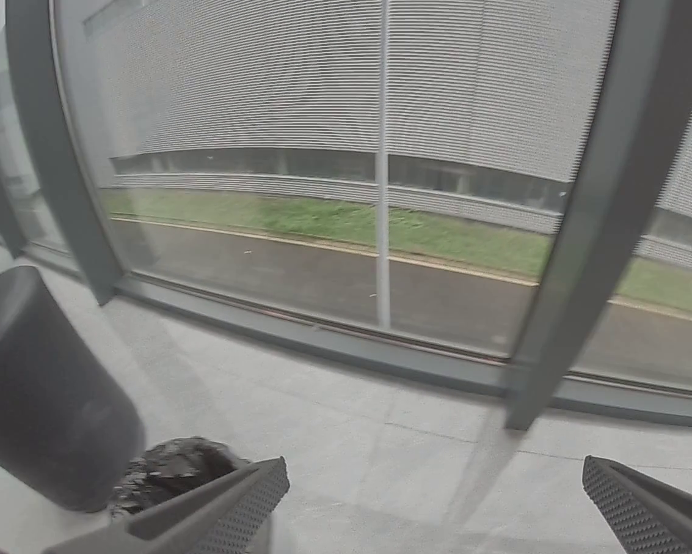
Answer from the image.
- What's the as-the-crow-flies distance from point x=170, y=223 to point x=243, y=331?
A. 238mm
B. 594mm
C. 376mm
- C
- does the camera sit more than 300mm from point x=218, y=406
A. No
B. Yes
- B
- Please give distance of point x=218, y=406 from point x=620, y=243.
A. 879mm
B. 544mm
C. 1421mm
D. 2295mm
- A
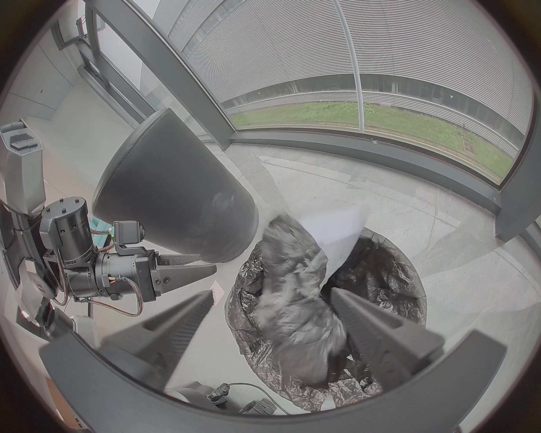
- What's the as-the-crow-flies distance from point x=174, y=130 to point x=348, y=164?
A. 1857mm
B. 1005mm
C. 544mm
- C
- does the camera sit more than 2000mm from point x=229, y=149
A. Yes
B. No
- B
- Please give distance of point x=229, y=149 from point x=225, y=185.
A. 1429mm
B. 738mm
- B
